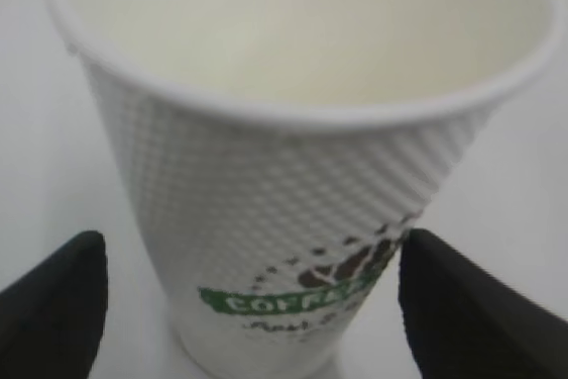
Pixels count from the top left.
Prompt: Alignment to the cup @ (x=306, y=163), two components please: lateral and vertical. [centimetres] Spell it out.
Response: Right: one centimetre and up: five centimetres

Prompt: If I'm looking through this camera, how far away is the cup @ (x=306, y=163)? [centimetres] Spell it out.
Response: Six centimetres

